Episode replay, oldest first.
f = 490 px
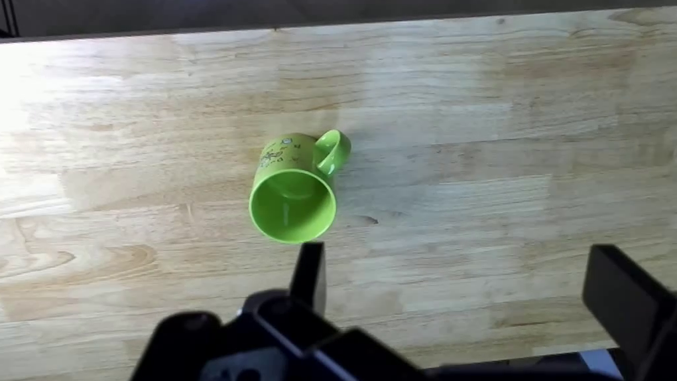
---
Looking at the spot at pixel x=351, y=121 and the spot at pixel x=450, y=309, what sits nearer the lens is the spot at pixel x=351, y=121.
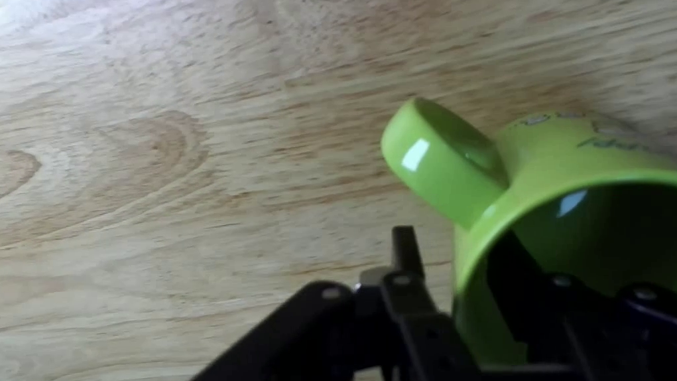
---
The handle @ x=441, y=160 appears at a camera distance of 136 millimetres.
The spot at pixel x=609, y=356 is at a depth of 88 millimetres.
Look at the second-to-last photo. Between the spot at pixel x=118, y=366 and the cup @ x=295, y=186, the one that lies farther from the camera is the spot at pixel x=118, y=366.
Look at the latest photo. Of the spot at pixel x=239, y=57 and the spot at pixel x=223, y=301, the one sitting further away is the spot at pixel x=223, y=301.
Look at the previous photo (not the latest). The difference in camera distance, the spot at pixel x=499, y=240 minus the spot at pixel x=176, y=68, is 121 millimetres.
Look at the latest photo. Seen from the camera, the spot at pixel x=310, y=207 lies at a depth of 233 millimetres.
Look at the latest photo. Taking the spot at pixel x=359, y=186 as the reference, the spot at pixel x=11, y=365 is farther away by 91 millimetres.
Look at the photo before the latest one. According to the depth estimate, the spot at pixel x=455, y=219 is 612 millimetres from the camera.
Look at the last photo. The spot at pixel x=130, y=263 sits 268 millimetres from the camera.
